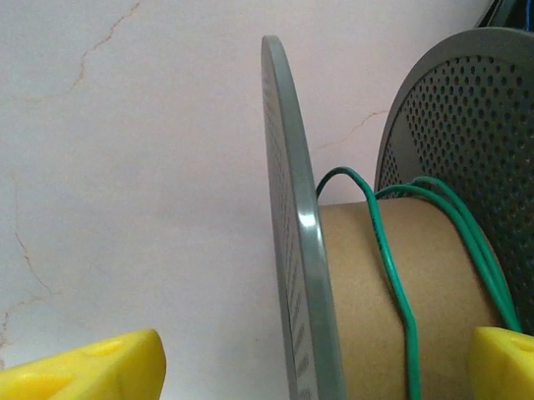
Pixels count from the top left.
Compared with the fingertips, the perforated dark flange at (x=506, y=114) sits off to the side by 0.058 m to the right.
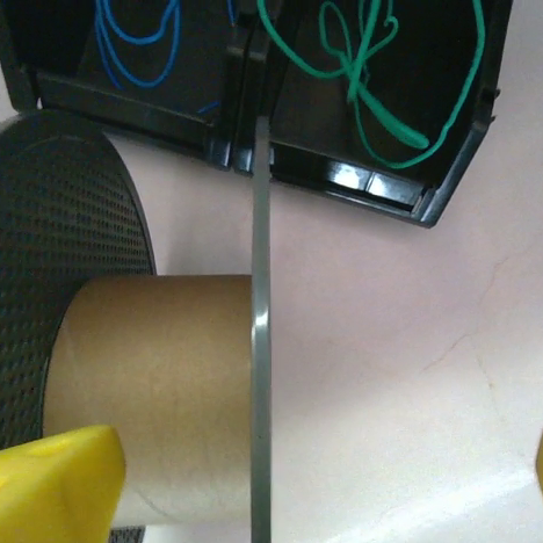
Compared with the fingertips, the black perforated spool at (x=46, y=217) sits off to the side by 0.082 m to the left.
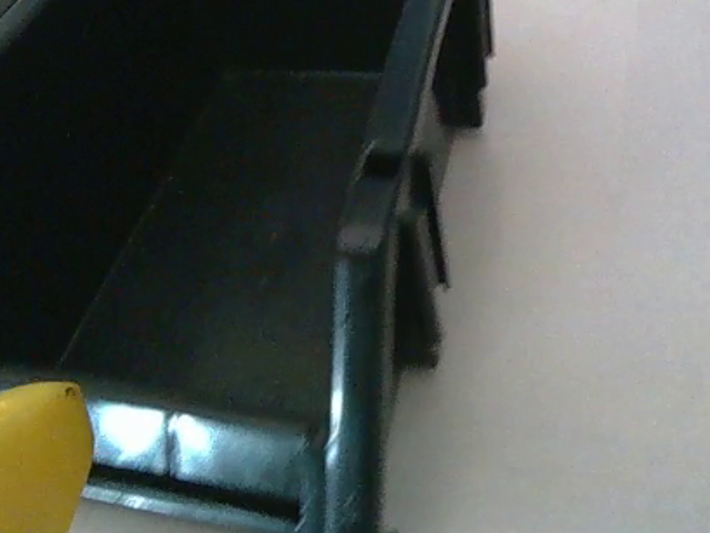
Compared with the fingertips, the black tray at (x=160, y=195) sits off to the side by 0.090 m to the left.
